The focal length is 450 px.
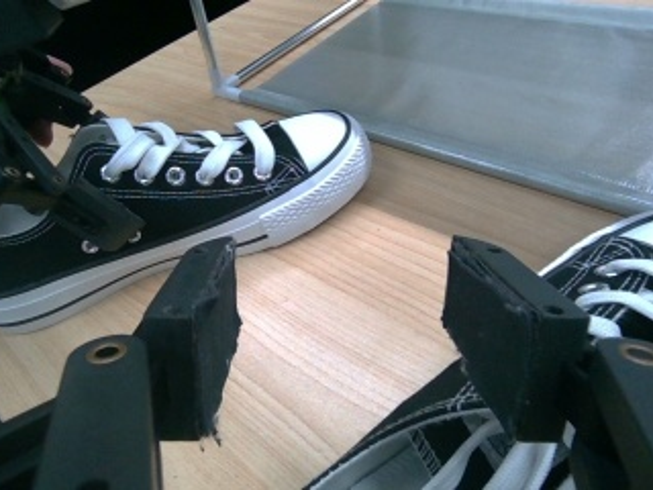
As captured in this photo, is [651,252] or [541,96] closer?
[651,252]

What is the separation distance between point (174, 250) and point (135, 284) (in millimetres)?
40

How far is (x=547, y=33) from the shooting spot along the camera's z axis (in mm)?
398

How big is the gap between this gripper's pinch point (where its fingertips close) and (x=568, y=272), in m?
0.120

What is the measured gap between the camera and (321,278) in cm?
25.0

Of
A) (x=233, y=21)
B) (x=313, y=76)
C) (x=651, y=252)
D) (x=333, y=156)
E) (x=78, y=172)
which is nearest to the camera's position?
(x=651, y=252)

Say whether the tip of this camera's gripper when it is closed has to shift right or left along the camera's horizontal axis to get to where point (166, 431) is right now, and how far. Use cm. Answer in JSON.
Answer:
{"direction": "left", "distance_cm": 3.0}

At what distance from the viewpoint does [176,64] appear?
0.467 metres

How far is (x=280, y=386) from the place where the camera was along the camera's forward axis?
209 millimetres

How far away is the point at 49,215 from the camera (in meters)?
0.198

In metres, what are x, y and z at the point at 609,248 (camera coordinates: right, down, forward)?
(0.117, 0.001, 0.189)

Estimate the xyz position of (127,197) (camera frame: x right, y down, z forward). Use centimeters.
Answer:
(-10.3, -2.5, 22.4)

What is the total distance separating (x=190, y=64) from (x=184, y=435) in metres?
0.465

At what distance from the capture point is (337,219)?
0.918 ft

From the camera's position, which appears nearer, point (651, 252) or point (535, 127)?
point (651, 252)

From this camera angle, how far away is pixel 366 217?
0.278 meters

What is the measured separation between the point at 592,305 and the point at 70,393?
0.162 m

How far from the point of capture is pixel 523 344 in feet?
0.238

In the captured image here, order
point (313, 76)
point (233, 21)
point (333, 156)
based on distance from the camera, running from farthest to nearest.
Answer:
point (233, 21), point (313, 76), point (333, 156)

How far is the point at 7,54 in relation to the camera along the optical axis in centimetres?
18.2

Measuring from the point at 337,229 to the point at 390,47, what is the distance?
0.236m

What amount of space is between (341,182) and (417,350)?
105 mm

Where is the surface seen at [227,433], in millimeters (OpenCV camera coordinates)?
(-45, 85, 196)

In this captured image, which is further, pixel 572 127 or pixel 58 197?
pixel 572 127

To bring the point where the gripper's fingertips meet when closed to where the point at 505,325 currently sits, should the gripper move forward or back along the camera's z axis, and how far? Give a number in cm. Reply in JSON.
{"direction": "back", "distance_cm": 3.5}

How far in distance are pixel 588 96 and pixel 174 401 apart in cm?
35.9

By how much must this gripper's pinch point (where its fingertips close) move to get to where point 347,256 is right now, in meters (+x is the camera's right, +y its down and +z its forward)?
(0.009, 0.000, 0.145)
